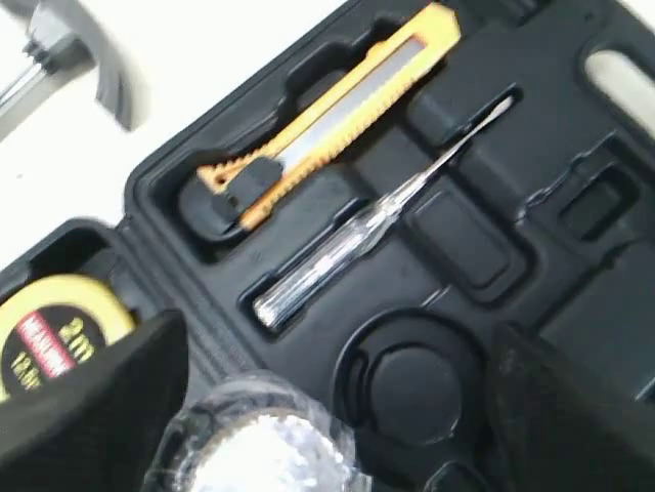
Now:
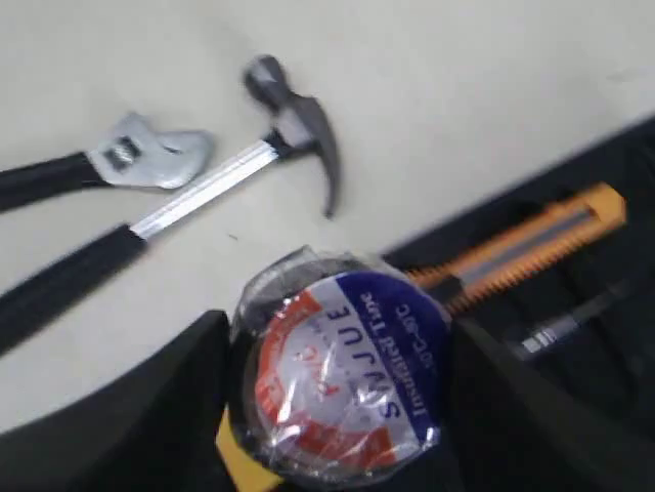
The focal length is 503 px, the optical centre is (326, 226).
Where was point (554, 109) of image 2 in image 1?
out of view
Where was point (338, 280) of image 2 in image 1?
moved
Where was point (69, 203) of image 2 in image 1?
out of view
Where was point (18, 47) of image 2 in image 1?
out of view
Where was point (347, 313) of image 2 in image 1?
moved
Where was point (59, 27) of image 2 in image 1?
out of view
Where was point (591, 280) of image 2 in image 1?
[432, 121]
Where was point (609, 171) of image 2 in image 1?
out of view
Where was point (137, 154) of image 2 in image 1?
out of view
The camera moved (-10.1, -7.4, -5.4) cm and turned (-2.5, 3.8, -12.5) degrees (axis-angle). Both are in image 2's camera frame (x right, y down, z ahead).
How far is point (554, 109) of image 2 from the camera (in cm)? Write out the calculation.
In image 1: out of view, so can't triangulate
Depth by eye ≈ 31.4 cm
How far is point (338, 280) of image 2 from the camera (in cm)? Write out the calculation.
In image 1: it moved, so can't triangulate
Depth by eye ≈ 10.8 cm
